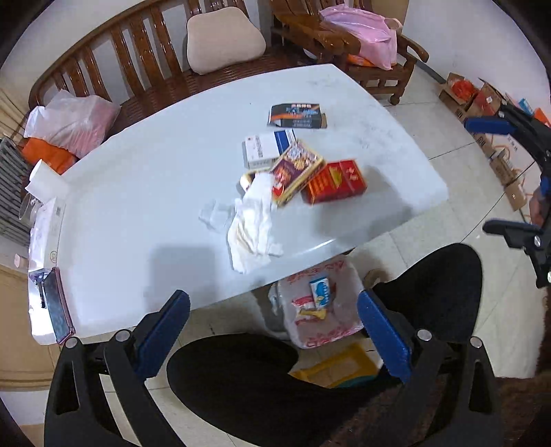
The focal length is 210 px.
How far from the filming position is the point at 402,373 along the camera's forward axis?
56 millimetres

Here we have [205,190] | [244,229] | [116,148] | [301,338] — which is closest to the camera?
[244,229]

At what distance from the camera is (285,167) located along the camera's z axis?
0.957 ft

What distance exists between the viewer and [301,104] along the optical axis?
1.146 feet

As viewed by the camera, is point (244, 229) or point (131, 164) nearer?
point (244, 229)

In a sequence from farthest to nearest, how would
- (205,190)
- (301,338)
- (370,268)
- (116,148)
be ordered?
(370,268) > (301,338) > (116,148) > (205,190)

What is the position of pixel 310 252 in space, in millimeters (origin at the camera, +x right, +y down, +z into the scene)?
(49, 28, 280)

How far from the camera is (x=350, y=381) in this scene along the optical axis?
423 mm

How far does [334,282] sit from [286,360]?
31.2 cm

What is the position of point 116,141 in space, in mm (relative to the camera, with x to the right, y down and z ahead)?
(-398, -227, 389)

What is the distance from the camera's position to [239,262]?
0.27m

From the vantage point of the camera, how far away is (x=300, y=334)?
580 mm

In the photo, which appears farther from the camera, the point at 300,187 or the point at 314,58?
the point at 314,58

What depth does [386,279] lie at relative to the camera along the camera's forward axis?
2.418 feet

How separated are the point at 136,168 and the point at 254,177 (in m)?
0.26

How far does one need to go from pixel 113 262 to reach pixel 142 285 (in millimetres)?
80

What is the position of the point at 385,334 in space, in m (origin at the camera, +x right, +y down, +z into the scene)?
(0.049, 0.045, 0.075)

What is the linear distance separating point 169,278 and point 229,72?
1043 mm

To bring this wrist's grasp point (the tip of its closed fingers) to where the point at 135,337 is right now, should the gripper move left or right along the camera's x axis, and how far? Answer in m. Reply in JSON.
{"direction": "left", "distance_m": 0.055}

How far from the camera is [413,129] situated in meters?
1.03

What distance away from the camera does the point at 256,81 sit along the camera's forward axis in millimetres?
427

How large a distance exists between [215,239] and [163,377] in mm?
868

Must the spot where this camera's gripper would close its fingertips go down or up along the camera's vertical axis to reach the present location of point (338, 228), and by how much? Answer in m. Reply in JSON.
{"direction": "up", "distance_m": 0.039}

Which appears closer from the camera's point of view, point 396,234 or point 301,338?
point 301,338

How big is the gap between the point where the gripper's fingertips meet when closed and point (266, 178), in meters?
0.16

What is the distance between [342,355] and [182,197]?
27.80 inches

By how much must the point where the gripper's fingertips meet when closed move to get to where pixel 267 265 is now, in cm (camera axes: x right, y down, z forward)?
(-0.9, 1.0, 14.6)
